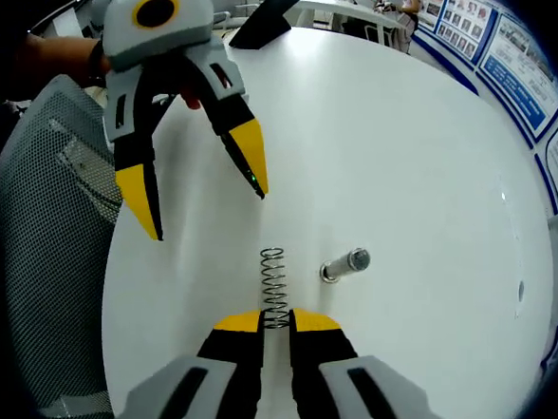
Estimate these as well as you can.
- depth check: point [299, 168] beyond the short upright metal pin at [345, 264]?
- yes
- depth check: point [437, 118] beyond point [179, 123]?
- yes
- depth check: point [242, 279] beyond point [424, 181]?
- no
- Point [247, 202] is how far from the camera?
- Somewhere near 16.7 cm.
- What depth does the camera see point [154, 353] at?
- 11.1 cm or so.
- How far is the short upright metal pin at [345, 264] away from point [242, 279]?
- They're about 8.0 cm apart.
